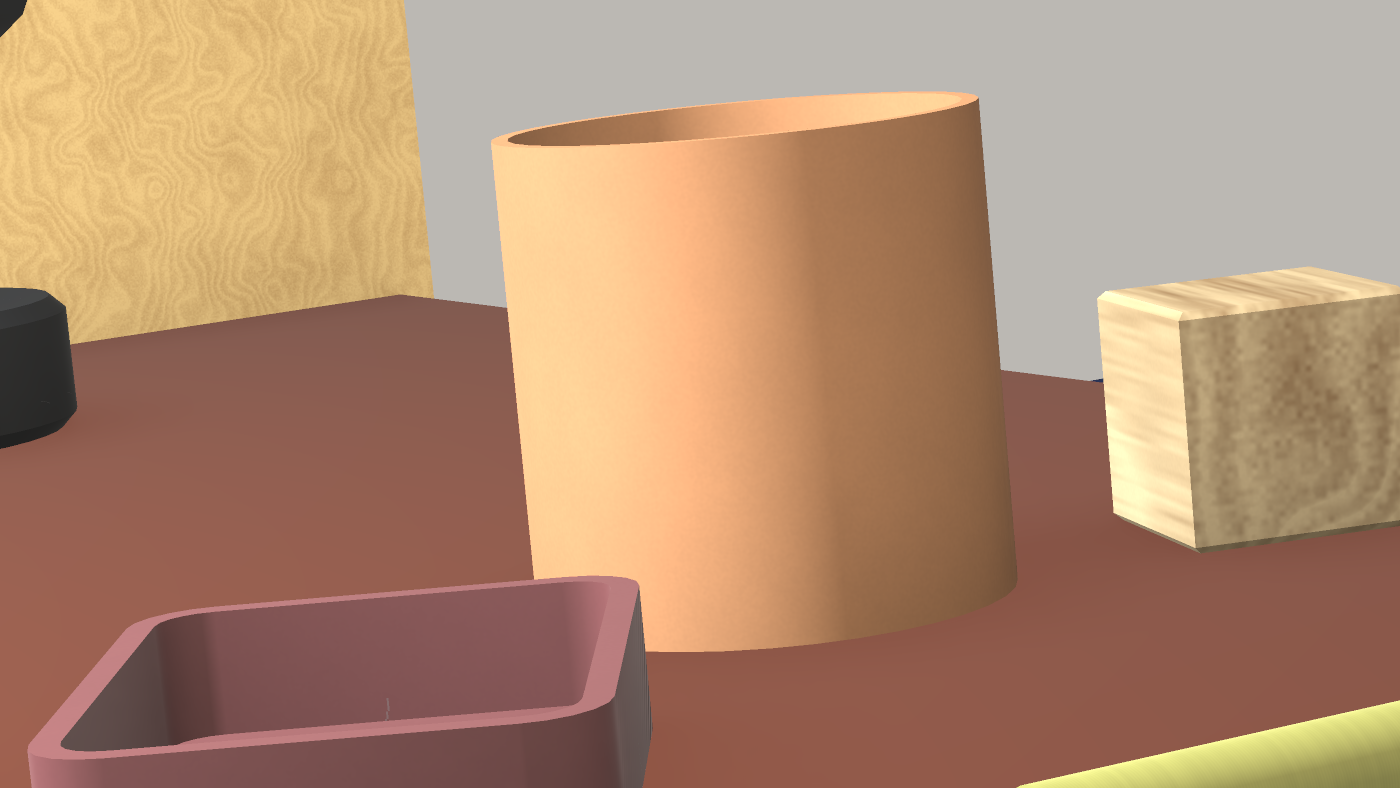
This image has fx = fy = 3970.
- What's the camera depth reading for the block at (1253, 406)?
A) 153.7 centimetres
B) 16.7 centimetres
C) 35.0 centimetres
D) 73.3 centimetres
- D
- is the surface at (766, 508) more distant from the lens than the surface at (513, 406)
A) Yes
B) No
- B
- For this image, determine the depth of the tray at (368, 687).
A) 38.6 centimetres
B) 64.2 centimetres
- B
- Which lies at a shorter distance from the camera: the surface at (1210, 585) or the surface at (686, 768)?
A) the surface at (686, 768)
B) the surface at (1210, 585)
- A
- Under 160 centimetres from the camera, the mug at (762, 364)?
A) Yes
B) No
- A
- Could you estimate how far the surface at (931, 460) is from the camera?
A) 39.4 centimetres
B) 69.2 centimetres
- B
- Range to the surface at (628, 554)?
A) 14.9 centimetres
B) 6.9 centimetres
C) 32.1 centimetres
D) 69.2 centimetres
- D
